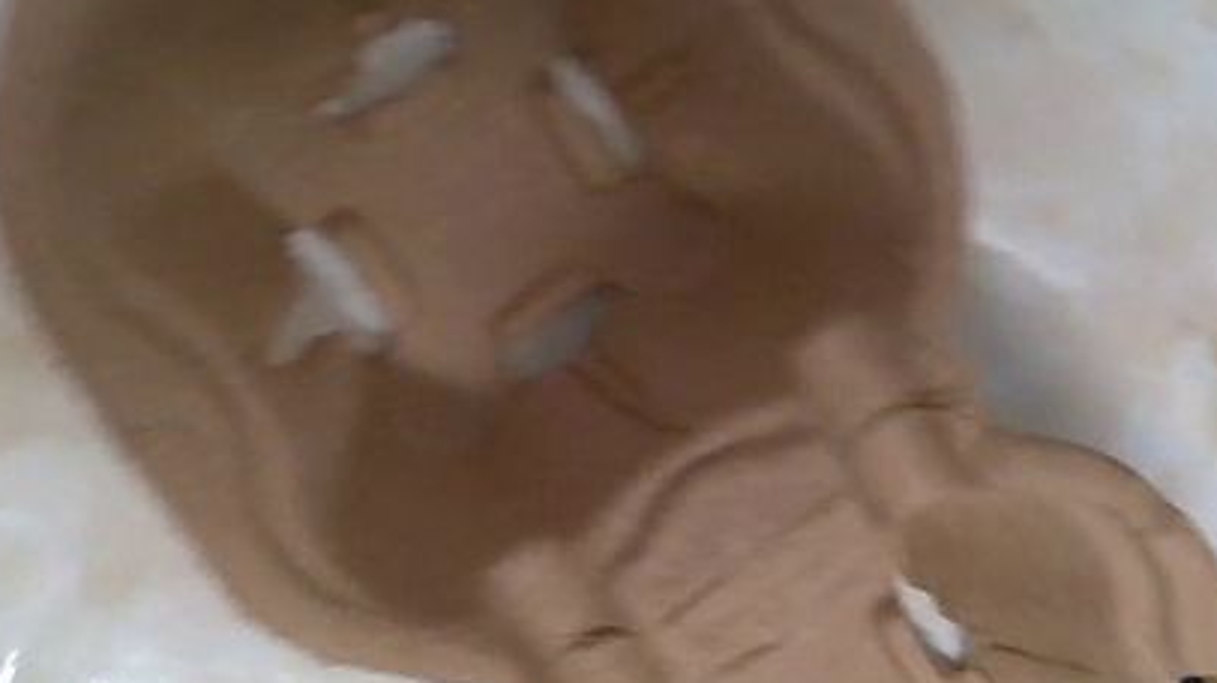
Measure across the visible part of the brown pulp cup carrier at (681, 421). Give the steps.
True size: about 9.2 cm
Edge pixels: (318, 652), (961, 245)
Size in the image = sqrt((961 - 318)^2 + (652 - 245)^2) = 761 px
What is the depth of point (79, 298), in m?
0.129
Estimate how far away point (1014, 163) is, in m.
0.201
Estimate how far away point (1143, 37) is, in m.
0.205
